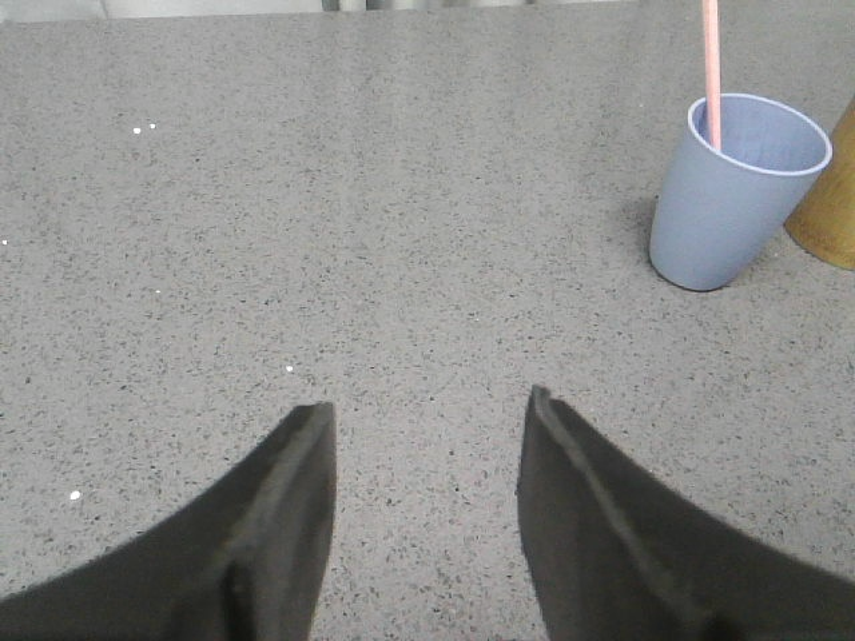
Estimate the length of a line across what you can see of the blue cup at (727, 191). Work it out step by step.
Real span ≈ 7.0 cm
Edge pixels: (676, 152), (776, 228)
Span in the image = √((776 - 676)² + (228 - 152)²) = 126 px
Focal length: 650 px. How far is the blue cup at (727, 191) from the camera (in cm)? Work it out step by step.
Depth = focal length × real span / span in the image = 650 × 7.0 / 126 = 36.1 cm
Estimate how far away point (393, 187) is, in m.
0.474
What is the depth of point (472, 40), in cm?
63.1
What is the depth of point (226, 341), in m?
0.370
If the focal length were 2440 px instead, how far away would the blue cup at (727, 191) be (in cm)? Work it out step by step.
Depth = focal length × real span / span in the image = 2440 × 7.0 / 126 = 135.6 cm
